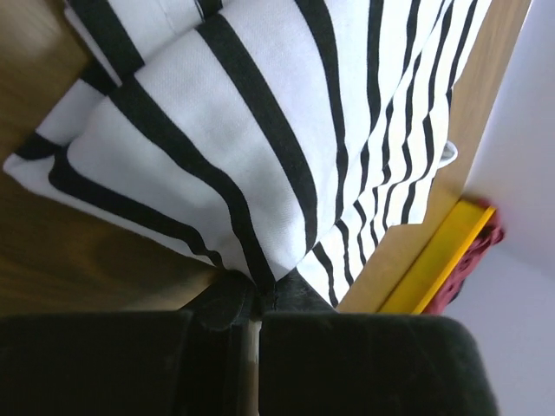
What's the range from the camera to the spot at pixel x=410, y=278?
Answer:
651 mm
what depth is the spot at pixel x=319, y=21 at
Answer:
83 mm
Can you tell how far the spot at pixel x=94, y=243 is from the camera?
Answer:
89 mm
For this image, determine the depth of the spot at pixel x=520, y=279.
Answer:
788 mm
Tell me the distance from the viewpoint to the spot at pixel x=411, y=191.
Answer:
216 mm
Say the depth of the spot at pixel x=185, y=113.
Answer:
75 mm
Can you tell how far the spot at pixel x=519, y=295 is from the camera?
Answer:
780 mm
